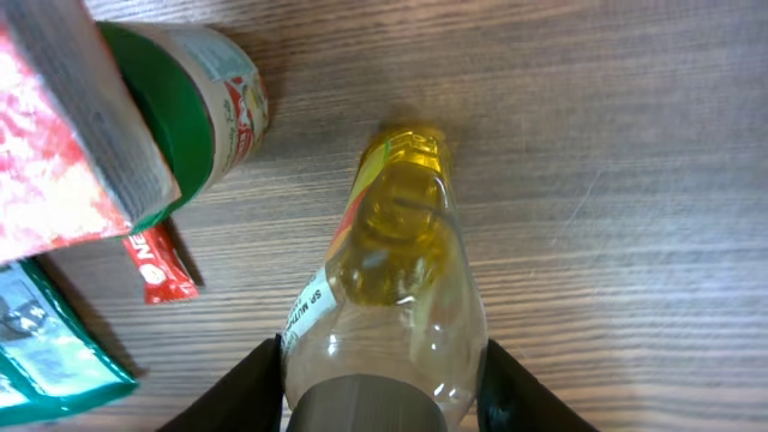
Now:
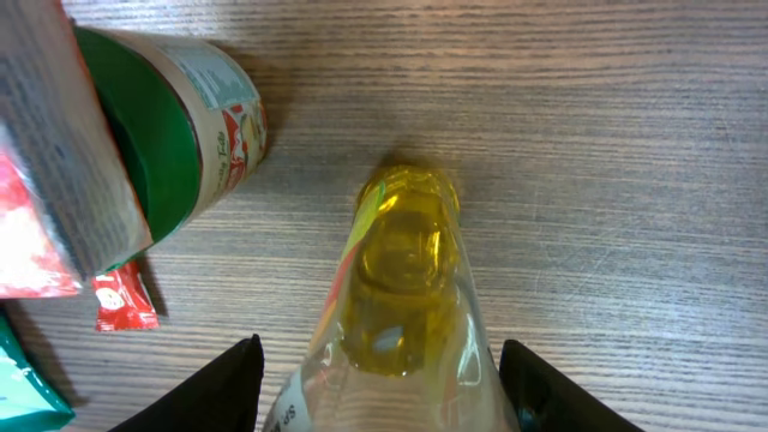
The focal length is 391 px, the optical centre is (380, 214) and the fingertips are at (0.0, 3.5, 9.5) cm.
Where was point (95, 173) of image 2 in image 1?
[128, 134]
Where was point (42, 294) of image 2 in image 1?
[103, 234]
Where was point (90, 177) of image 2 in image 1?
[124, 137]
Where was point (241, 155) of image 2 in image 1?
[247, 122]
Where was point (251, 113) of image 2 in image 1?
[251, 84]
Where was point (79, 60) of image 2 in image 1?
[103, 44]
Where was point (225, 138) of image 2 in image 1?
[230, 106]
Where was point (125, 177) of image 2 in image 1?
[151, 138]
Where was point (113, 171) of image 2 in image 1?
[141, 132]
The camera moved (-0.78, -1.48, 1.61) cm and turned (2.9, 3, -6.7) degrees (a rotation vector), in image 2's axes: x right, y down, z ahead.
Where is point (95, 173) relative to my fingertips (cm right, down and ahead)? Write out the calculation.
Same point in image 1: (128, 134)
Lens distortion: small
Without the rotation = (128, 134) rotated by (-2.9, -3, 6.7) degrees = (111, 121)
Shift in y = 121 - 173 = -52 px
Pixels from centre = 121 - 214 = -93 px
Depth = (focal length · move down - pixels from centre · move ahead) / shift = (391 · (-1.48) - (-93) · 1.61) / (-52) = (-578.68 - (-149.73)) / (-52) = -428.95 / (-52) = 8.2 cm
Right of the camera = (x - centre x) · depth / focal length = (95 - 380) · 8.2 / 391 = -6.0 cm
Down from the camera = (y - centre y) · depth / focal length = (173 - 214) · 8.2 / 391 = -0.9 cm
Offset = (right, down, depth) - fingertips = (-6.0, -0.9, 8.2) - (0.0, 3.5, 9.5) = (-6.0, -4.4, -1.3) cm
Would closing now pinch that exact spot? no
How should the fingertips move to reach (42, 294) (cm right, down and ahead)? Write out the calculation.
Same point in image 1: (103, 234)
Lens distortion: small
Without the rotation = (103, 234) rotated by (-2.9, -3, 6.7) degrees = (69, 220)
Shift in y = 220 - 294 = -74 px
Pixels from centre = 220 - 214 = 6 px
Depth = (focal length · move down - pixels from centre · move ahead) / shift = (391 · (-1.48) - 6 · 1.61) / (-74) = (-578.68 - 9.66) / (-74) = -588.34 / (-74) = 8.0 cm
Right of the camera = (x - centre x) · depth / focal length = (42 - 380) · 8.0 / 391 = -6.9 cm
Down from the camera = (y - centre y) · depth / focal length = (294 - 214) · 8.0 / 391 = 1.6 cm
Offset = (right, down, depth) - fingertips = (-6.9, 1.6, 8.0) - (0.0, 3.5, 9.5) = (-6.9, -1.9, -1.5) cm
Would closing now pinch that exact spot? no
